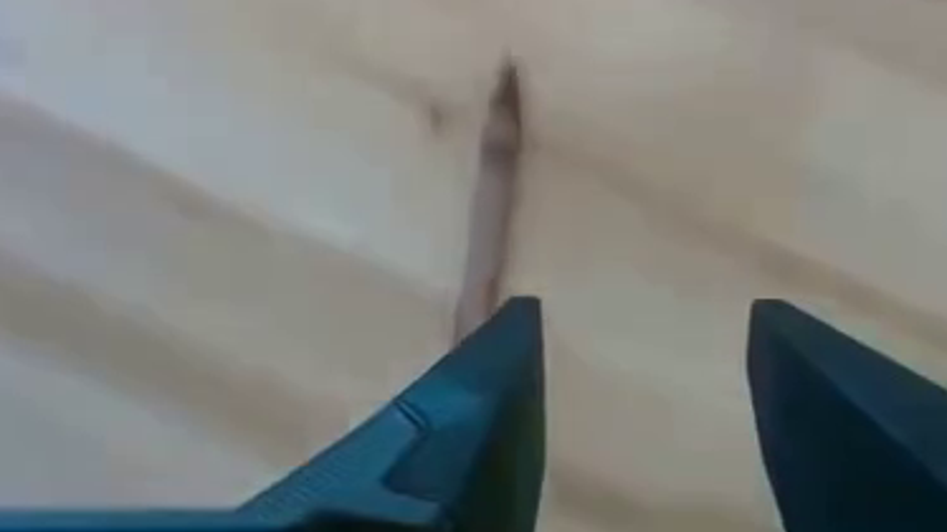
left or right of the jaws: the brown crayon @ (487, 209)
left

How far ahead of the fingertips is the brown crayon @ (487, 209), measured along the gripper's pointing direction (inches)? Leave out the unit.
4.0

